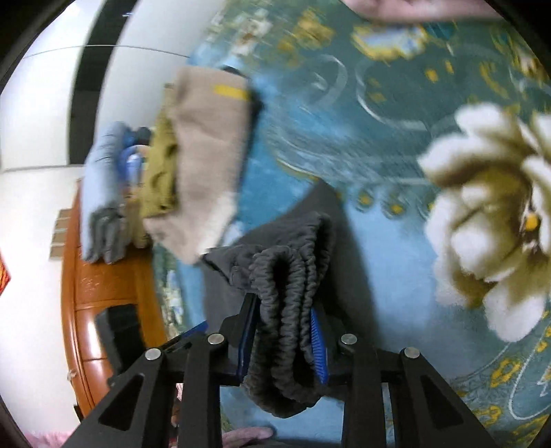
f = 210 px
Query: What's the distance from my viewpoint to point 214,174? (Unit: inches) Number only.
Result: 11.6
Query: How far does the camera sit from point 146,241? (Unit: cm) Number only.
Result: 98.1
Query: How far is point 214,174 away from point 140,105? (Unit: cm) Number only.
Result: 151.2
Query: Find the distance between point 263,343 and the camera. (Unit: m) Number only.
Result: 0.104
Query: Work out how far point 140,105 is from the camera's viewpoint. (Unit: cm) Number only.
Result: 106.5
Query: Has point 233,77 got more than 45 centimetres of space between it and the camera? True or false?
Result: false
